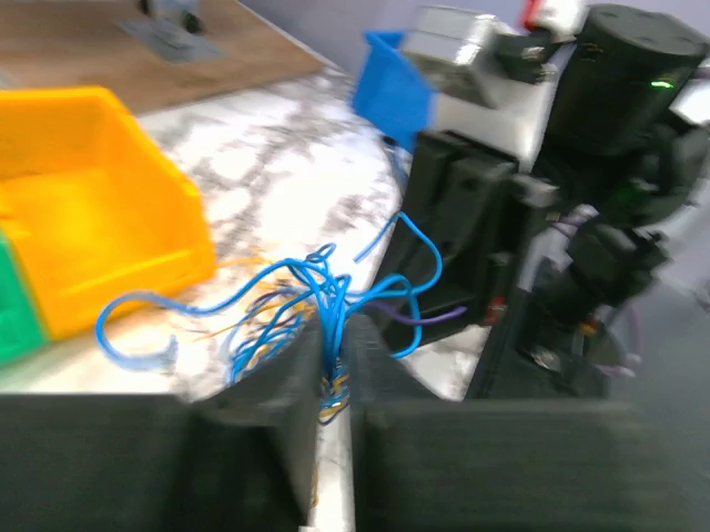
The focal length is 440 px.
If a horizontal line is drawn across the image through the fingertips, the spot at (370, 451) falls below it.
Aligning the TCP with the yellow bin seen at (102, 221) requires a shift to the left.
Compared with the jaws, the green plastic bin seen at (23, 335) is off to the left.
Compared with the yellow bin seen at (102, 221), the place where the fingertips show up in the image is lower.
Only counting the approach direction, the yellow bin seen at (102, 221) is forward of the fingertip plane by 7.2 inches.
